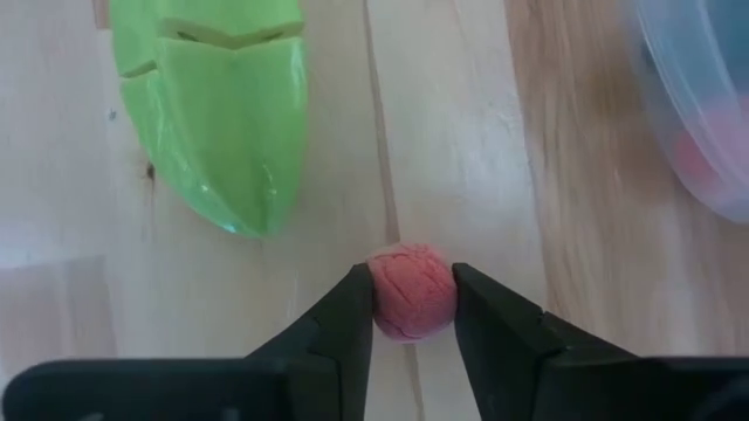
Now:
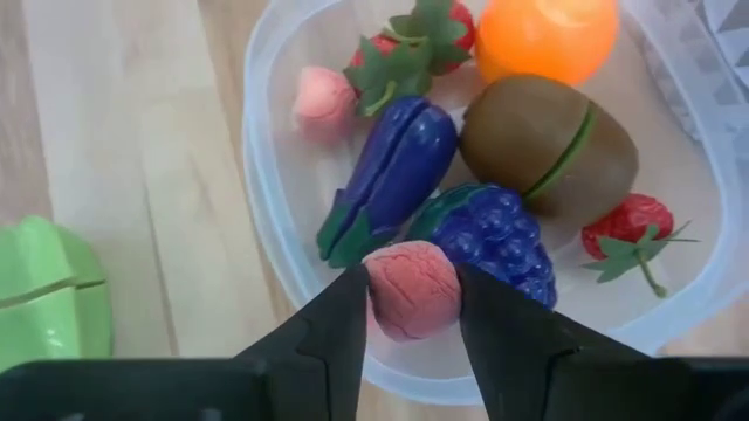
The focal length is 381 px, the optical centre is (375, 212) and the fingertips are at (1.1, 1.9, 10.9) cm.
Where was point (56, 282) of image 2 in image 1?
[283, 24]
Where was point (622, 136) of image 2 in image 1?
out of view
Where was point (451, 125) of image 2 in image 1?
out of view
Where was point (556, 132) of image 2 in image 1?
out of view
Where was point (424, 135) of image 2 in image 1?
out of view
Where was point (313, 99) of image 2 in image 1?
out of view
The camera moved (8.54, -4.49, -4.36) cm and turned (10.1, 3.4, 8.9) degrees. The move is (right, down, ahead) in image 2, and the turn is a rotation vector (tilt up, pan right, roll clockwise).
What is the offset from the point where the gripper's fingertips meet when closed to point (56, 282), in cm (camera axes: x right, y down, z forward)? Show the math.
In image 1: (283, 24)
Lens distortion: small
Without the rotation = (283, 24) rotated by (-10.1, -3.4, -8.9) degrees = (244, 116)
Parallax in x = 244 − 56 = 188 px
Pixels from centre = 244 − 375 = -131 px
Depth = (focal length × move right − pixels from centre × move ahead) ÷ parallax = (381 × 8.54 − (-131) × (-4.36)) ÷ 188 = (3253.74 − 571.16) ÷ 188 = 2682.58 ÷ 188 = 14.3 cm
Right of the camera ≈ -12.2 cm
Down from the camera ≈ 2.6 cm
Offset = (right, down, depth) − fingertips = (-12.2, 2.6, 14.3) − (1.1, 1.9, 10.9) = (-13.3, 0.7, 3.4) cm
Between the fingers? no
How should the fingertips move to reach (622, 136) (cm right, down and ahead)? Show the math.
In image 1: out of view, so can't triangulate
Depth ≈ 13.1 cm
Right of the camera = (x − centre x) × depth ÷ focal length = (622 − 375) × 13.1 ÷ 381 = 8.5 cm
Down from the camera = (y − centre y) × depth ÷ focal length = (136 − 212) × 13.1 ÷ 381 = -2.6 cm
Offset = (right, down, depth) − fingertips = (8.5, -2.6, 13.1) − (1.1, 1.9, 10.9) = (7.4, -4.5, 2.2) cm
Between the fingers? no
